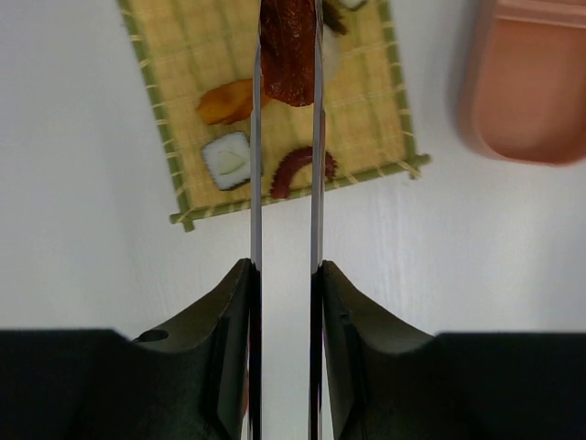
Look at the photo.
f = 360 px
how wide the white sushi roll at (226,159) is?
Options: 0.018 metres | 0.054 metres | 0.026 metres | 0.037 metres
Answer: 0.037 metres
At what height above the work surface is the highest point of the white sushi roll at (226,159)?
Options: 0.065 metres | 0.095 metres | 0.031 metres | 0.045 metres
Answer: 0.031 metres
